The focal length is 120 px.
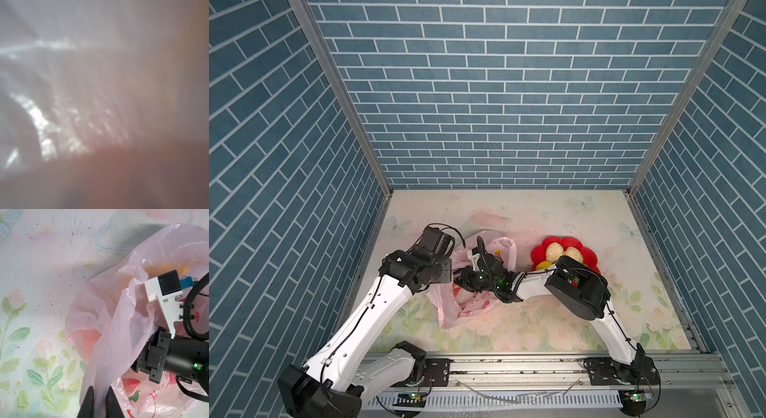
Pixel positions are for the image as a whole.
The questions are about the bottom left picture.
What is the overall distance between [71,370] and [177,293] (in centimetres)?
25.0

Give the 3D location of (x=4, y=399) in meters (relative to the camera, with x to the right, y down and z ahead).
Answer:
(-0.236, 0.189, 0.250)

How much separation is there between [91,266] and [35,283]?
0.468 feet

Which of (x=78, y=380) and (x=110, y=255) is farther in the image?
(x=110, y=255)

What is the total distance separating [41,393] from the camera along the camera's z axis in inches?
9.98

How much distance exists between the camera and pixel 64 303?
28.1cm

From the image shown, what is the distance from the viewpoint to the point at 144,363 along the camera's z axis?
170 millimetres

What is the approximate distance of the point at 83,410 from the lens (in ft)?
0.212

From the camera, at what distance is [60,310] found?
278mm

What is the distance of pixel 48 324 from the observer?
0.898 feet

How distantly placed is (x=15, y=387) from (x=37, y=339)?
116 millimetres

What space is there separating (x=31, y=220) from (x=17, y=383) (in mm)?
378

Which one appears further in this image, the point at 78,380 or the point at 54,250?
the point at 54,250

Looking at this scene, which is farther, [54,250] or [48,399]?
[54,250]

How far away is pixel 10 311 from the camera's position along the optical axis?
27.7 cm

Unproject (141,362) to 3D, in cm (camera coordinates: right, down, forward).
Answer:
(5.4, 6.8, 17.1)

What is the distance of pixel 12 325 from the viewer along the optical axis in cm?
27.2
